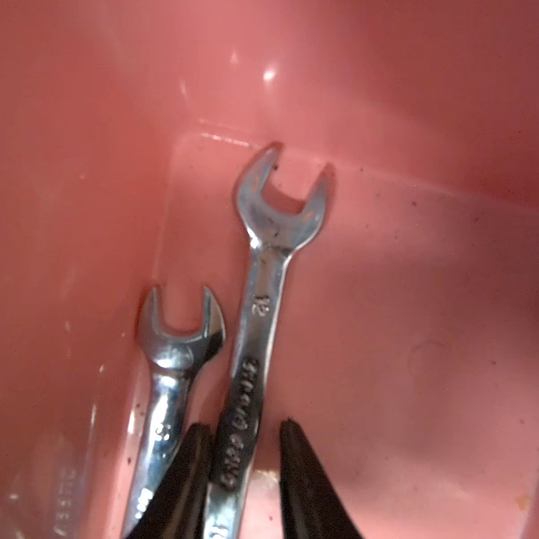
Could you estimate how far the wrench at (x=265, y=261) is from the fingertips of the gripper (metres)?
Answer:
0.05 metres
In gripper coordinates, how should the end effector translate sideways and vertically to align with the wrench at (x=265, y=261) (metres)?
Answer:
0.01 metres to the right and 0.05 metres up
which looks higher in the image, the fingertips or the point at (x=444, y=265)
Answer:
the point at (x=444, y=265)
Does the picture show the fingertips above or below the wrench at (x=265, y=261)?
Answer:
below
